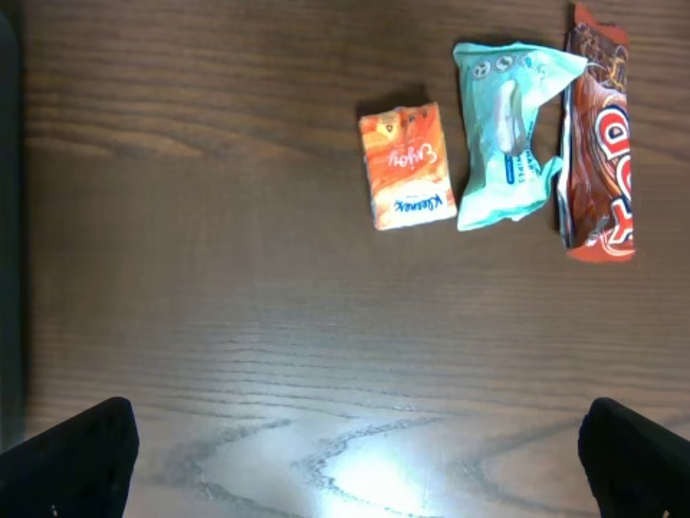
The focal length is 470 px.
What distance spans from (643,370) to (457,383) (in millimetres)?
137

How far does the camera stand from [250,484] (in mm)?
327

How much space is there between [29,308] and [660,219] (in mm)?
447

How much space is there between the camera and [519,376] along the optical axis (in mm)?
329

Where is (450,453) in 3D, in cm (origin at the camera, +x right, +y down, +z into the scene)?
(7.5, 13.9, 32.9)

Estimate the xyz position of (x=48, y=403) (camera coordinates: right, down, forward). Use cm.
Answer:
(-20.3, 9.9, 32.3)

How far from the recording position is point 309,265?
0.32 m

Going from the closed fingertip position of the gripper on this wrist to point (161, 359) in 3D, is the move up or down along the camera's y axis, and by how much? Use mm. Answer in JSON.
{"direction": "down", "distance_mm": 35}

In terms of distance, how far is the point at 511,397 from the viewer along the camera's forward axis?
1.080 feet

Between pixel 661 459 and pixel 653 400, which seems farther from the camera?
pixel 653 400

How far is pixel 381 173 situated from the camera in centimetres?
29.4

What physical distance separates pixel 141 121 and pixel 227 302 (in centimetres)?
13.6

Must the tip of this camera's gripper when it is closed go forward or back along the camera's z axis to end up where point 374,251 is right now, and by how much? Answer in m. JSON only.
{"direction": "forward", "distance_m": 0.230}

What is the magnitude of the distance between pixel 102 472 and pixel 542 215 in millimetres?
310

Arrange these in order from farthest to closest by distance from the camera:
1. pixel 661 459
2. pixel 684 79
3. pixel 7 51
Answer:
pixel 684 79, pixel 7 51, pixel 661 459

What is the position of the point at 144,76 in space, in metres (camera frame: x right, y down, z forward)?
(-0.136, -0.124, 0.319)

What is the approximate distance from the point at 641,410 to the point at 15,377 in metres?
0.43

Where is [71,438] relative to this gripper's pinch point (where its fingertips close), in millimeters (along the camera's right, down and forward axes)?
(-49, -3, -15)

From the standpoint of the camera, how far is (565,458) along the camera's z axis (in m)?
0.33

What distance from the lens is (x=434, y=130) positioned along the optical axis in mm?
289

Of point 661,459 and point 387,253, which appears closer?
point 661,459

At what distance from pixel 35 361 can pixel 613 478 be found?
355 millimetres

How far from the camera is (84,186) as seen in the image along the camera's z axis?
12.61 inches

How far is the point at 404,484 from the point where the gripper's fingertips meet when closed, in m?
0.27

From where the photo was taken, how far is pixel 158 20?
0.32 m

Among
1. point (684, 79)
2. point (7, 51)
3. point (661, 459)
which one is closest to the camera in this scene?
point (661, 459)
